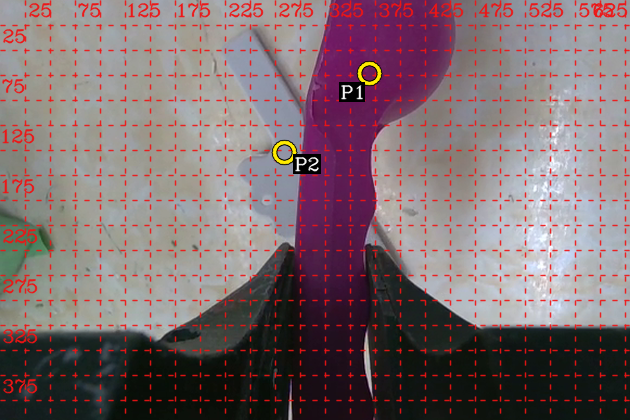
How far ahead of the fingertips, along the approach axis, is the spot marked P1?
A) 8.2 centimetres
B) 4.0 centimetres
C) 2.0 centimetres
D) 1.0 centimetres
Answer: B
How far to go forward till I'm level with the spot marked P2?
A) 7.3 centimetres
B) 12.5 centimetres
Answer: A
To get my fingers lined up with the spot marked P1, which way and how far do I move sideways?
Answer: right 1.1 centimetres
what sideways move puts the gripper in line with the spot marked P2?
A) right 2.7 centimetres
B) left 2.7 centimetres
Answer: B
